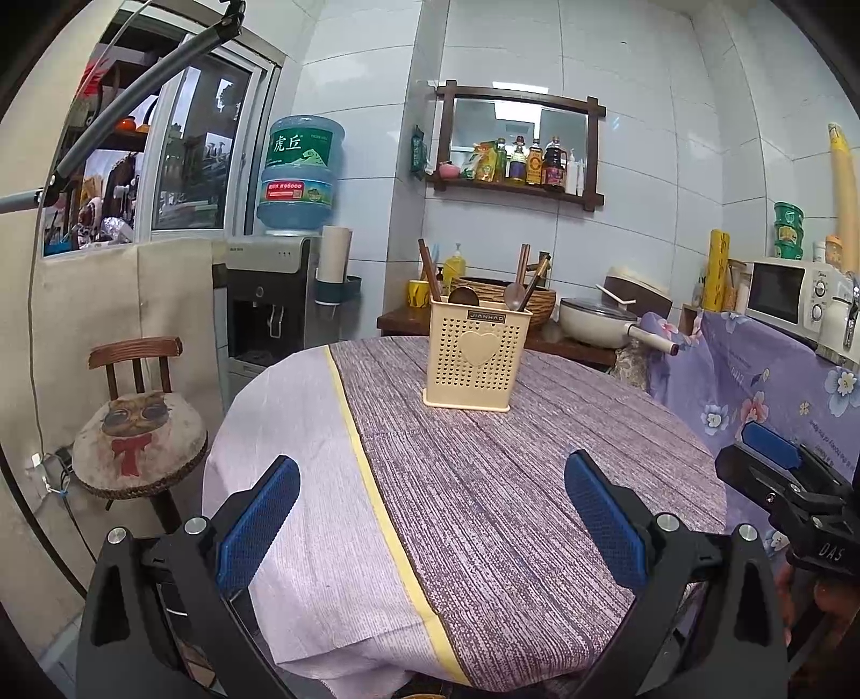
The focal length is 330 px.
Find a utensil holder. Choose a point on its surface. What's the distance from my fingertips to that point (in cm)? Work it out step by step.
Where the fingertips would meet: at (430, 446), depth ≈ 13.1 cm
Utensil holder: at (476, 343), depth ≈ 45.1 cm
Forward = object depth - fingertip depth = 45.1 - 13.1 = 32.0 cm
Right of the fingertips ≈ 6.3 cm
Down from the fingertips ≈ -5.9 cm
Distance = √(forward² + right² + down²) = √(32.0² + 6.3² + (-5.9)²) = 33.1 cm
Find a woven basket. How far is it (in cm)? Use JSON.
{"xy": [491, 290], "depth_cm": 100.0}
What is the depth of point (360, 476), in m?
0.311
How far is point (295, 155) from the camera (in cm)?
79.0
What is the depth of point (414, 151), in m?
1.037
